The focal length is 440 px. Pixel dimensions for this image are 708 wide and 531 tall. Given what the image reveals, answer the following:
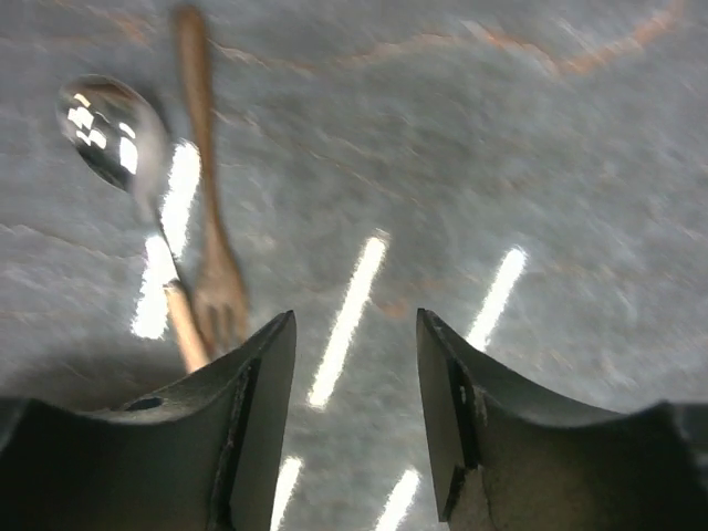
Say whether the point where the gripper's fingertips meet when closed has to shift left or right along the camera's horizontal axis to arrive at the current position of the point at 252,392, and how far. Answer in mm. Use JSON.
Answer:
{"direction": "left", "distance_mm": 21}

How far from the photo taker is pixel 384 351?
26.1 cm

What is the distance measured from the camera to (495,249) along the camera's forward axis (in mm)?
253

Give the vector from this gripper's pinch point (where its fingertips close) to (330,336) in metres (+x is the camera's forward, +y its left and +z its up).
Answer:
(0.099, 0.016, -0.021)

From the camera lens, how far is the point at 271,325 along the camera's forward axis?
0.432ft

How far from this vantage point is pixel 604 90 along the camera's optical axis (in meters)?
0.232

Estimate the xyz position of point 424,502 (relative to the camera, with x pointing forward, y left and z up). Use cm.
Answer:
(31.3, -4.6, -17.1)

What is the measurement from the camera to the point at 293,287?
0.232 meters

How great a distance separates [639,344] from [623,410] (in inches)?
2.28

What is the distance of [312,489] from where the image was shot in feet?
0.935

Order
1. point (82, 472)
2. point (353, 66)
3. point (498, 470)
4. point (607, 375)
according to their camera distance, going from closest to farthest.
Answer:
point (82, 472) → point (498, 470) → point (353, 66) → point (607, 375)

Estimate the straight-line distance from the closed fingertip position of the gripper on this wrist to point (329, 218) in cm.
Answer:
8.8

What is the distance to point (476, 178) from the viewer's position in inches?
9.23

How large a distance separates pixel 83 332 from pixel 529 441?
0.746 ft

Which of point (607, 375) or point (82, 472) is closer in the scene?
point (82, 472)

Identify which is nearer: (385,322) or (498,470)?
(498,470)

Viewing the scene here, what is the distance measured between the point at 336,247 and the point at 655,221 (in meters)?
0.204

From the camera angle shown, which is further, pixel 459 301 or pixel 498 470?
pixel 459 301

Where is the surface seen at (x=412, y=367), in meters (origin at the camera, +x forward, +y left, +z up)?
(0.270, -0.032, -0.062)

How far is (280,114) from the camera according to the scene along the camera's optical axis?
0.659 ft

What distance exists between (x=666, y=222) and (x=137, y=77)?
0.309 metres

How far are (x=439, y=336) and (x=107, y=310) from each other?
0.175m

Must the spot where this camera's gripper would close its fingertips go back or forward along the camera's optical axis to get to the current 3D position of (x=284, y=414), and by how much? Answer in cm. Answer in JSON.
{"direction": "back", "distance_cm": 2.2}

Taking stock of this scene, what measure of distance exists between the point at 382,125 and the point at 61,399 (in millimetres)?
217

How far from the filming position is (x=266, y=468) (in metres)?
0.105

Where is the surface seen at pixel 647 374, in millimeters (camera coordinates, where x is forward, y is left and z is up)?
(320, -214, -80)

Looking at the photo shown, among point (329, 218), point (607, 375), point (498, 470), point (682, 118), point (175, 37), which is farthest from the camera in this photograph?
point (607, 375)
